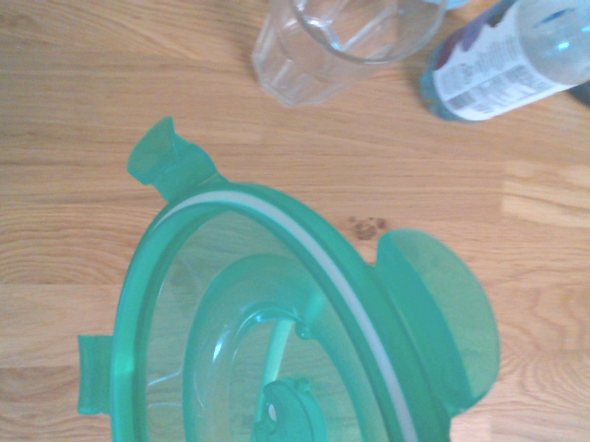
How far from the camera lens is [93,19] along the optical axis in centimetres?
36.4

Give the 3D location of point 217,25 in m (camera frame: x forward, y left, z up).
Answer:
(0.389, 0.055, 0.132)

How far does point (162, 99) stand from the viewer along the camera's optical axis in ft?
1.245

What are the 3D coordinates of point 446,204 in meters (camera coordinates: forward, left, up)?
(0.452, -0.121, 0.009)

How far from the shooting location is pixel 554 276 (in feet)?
1.597

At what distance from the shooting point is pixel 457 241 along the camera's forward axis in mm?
456

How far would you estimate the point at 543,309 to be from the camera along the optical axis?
0.483m

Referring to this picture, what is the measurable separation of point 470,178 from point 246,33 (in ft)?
0.698

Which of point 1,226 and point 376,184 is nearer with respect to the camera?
point 1,226

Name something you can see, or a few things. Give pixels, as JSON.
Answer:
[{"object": "labelled water bottle", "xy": [516, 59]}, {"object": "clear tumbler", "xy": [324, 42]}]

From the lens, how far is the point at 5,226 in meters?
0.349

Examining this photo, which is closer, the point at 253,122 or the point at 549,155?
the point at 253,122

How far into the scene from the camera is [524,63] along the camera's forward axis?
0.323 metres

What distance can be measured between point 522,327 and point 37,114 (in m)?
0.405

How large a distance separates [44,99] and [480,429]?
16.06 inches

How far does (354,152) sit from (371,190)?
0.032 meters

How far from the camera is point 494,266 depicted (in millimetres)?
467
